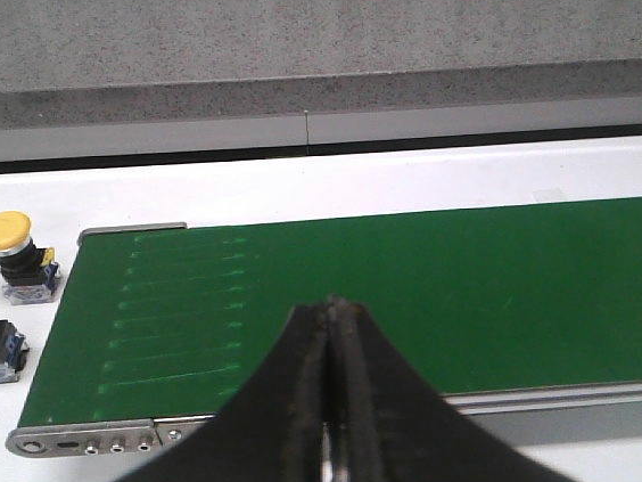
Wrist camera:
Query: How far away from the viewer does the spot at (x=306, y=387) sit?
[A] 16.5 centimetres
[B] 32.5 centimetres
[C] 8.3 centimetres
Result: C
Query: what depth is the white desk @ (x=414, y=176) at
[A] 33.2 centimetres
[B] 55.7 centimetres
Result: B
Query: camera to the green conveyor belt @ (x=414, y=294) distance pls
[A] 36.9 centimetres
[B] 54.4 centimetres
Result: A
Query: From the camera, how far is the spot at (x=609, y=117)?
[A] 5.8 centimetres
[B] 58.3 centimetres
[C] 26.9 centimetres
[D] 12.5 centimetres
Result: B
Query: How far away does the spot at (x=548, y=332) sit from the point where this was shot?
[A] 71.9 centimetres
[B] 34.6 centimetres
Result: B
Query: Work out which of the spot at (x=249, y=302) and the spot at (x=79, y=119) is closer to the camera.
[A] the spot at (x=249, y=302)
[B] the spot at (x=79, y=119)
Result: A
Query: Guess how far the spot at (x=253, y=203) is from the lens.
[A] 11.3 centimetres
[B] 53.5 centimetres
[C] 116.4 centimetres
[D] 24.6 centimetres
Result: B
